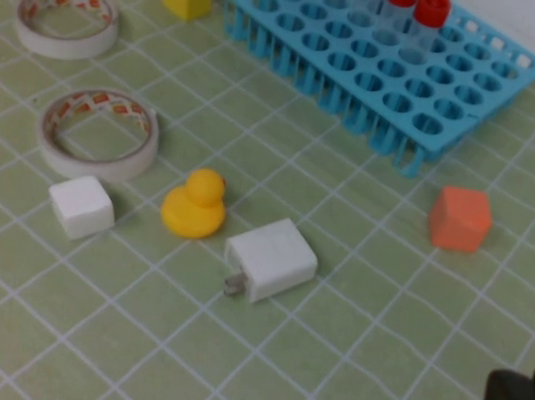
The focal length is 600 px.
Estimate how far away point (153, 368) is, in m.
0.39
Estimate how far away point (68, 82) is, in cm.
53.4
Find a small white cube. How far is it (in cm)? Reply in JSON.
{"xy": [82, 205], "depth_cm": 42.7}
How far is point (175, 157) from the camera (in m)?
0.51
